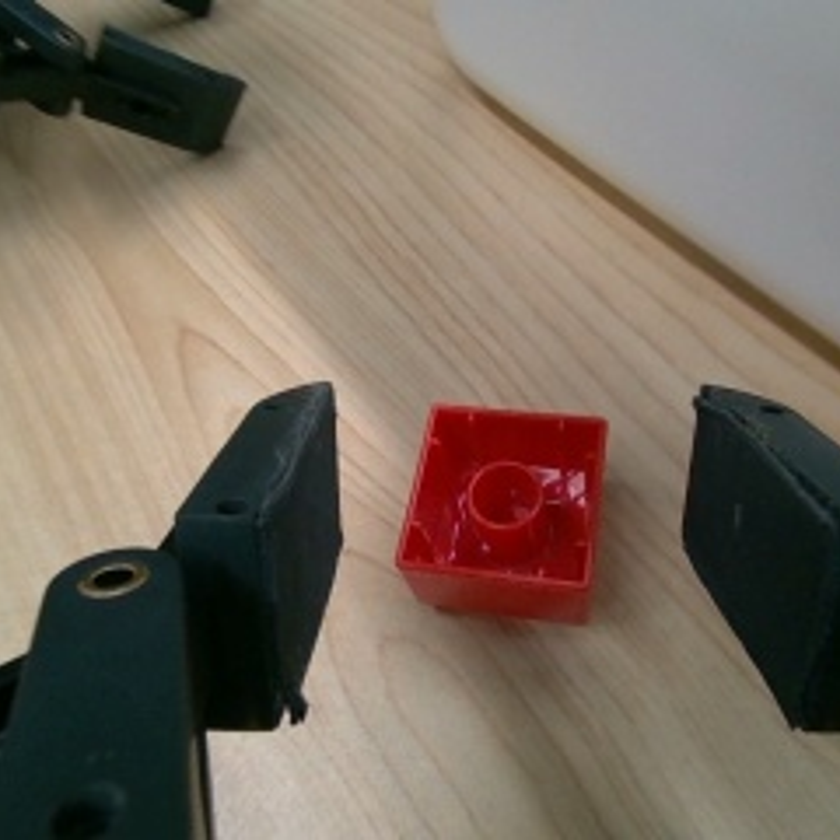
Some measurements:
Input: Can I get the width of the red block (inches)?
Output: 1.2 inches
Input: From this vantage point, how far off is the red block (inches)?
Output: 5.2 inches
